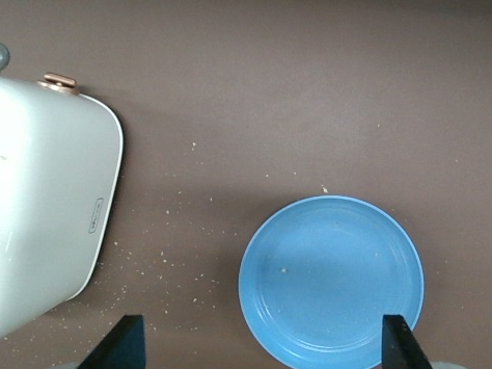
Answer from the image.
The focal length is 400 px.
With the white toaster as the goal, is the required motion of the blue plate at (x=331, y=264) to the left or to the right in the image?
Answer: left
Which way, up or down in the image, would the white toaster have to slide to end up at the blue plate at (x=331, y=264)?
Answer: down
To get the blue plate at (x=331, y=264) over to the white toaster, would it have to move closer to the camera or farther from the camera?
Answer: closer
